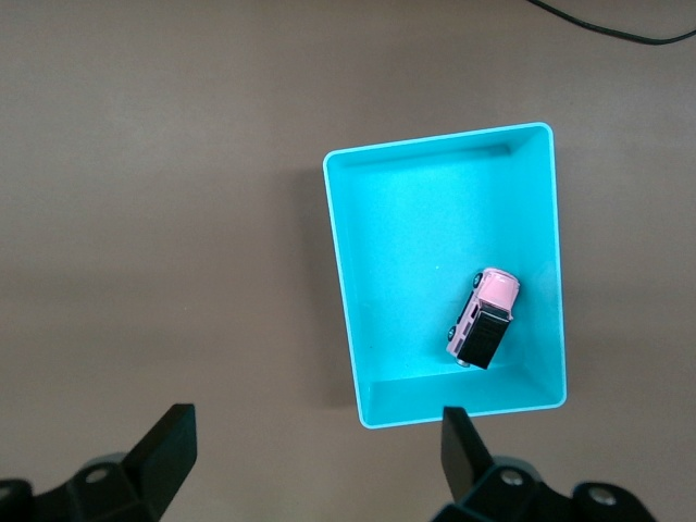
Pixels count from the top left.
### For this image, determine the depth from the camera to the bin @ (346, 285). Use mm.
484 millimetres

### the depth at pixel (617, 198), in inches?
21.4 inches

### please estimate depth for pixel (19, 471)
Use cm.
62.6 centimetres

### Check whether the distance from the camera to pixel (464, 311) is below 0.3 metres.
nope

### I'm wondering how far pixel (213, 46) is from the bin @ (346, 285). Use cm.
34.6 centimetres

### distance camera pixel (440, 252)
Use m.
0.560 metres

